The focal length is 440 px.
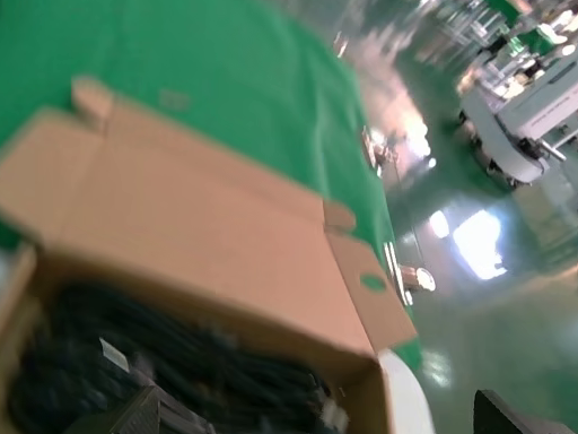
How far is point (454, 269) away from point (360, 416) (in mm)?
2247

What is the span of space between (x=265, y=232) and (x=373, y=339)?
4.97 inches

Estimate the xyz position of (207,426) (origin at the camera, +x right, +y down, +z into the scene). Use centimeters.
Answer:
(-4.3, 11.1, 23.5)

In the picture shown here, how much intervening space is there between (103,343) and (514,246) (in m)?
3.202

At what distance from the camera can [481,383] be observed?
1945mm

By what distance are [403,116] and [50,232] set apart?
10.661 feet

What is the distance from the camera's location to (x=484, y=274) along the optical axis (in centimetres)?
253.6

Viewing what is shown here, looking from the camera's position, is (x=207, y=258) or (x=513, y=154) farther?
(x=513, y=154)

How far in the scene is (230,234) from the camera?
35.1 cm

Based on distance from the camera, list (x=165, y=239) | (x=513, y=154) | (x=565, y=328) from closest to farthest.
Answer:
(x=165, y=239), (x=565, y=328), (x=513, y=154)

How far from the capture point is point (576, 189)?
433.6 centimetres

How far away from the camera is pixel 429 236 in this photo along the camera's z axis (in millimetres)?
2454

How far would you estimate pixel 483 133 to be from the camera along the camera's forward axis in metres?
3.484

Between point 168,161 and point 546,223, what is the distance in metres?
3.918

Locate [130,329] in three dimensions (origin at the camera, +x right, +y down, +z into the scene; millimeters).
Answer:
(-91, 64, 254)

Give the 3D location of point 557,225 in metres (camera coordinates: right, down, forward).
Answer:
(2.269, 0.072, 3.709)

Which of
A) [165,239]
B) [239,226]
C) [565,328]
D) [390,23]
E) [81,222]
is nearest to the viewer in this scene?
[81,222]

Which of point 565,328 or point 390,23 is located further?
point 390,23

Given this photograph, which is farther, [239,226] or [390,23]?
[390,23]

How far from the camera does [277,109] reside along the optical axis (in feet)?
1.864

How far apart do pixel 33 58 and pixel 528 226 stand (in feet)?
11.837

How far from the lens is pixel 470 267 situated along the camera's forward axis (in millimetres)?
2489

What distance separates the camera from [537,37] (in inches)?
151.72
